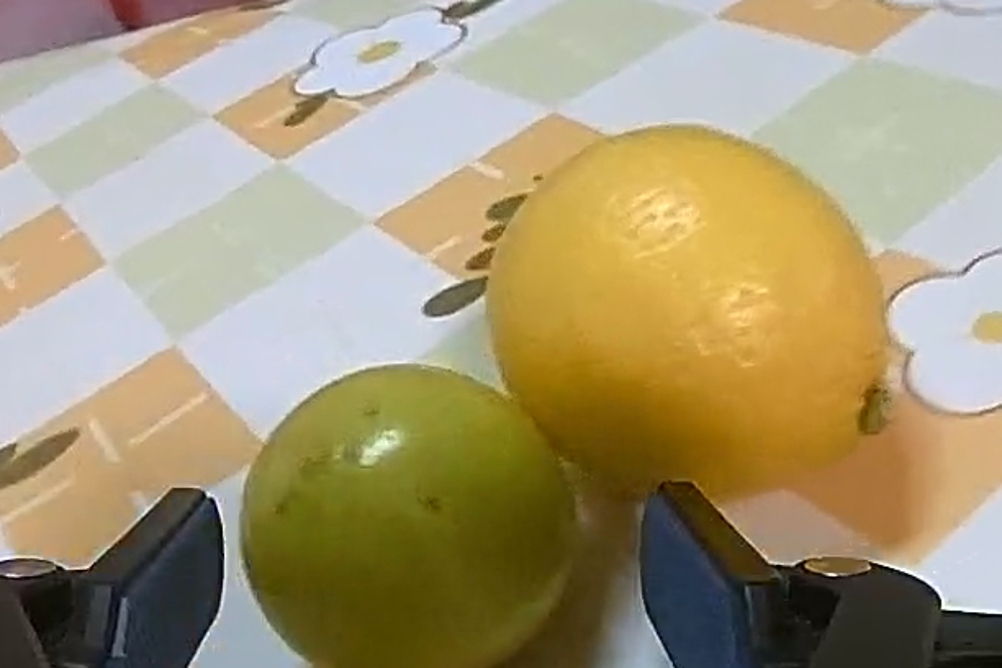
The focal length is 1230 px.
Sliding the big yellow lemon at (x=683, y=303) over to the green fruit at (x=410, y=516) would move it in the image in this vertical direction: down.
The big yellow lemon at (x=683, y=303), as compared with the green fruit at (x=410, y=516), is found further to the right in the image.
